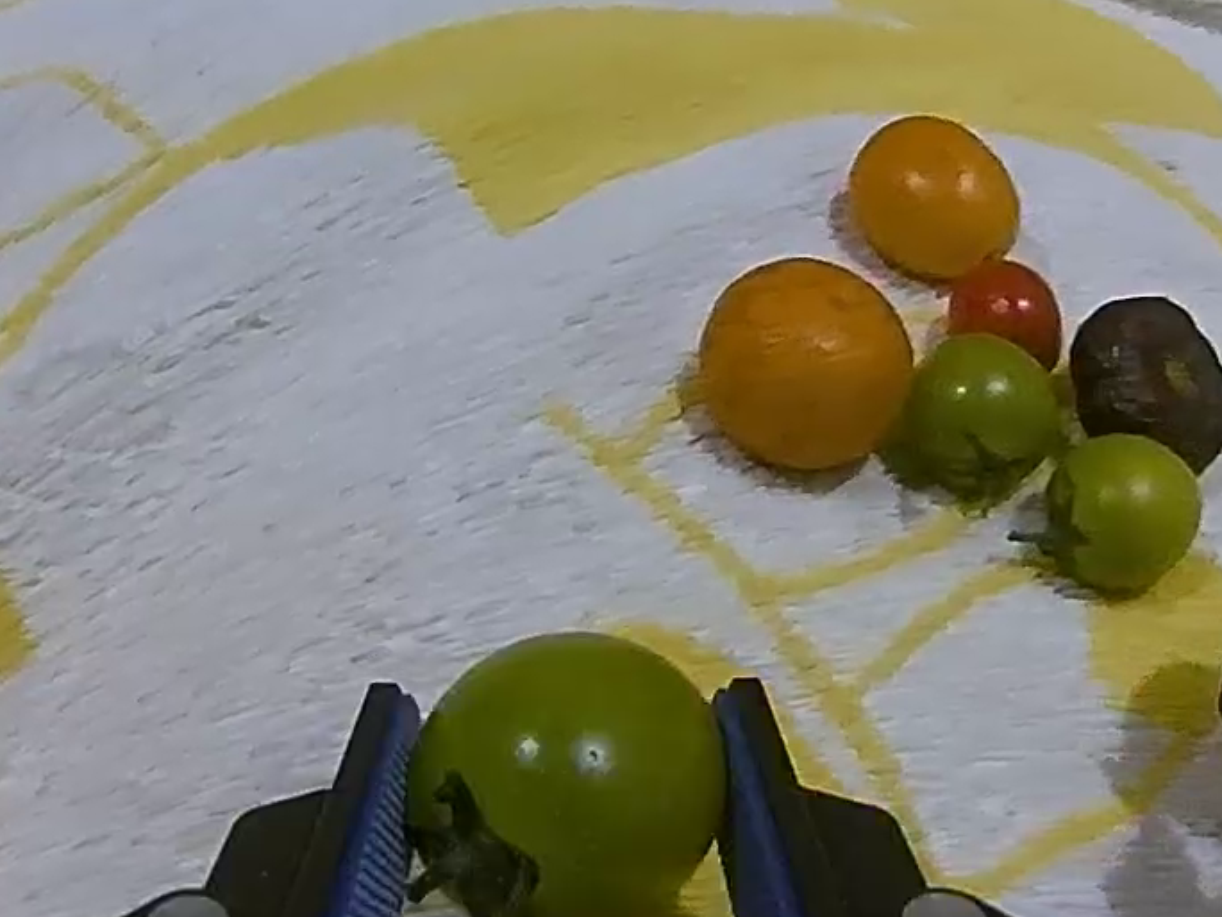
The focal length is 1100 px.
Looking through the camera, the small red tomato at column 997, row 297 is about 21.0 centimeters away.
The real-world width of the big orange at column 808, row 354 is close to 3.7 centimeters.
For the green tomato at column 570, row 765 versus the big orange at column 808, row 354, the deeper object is the big orange.
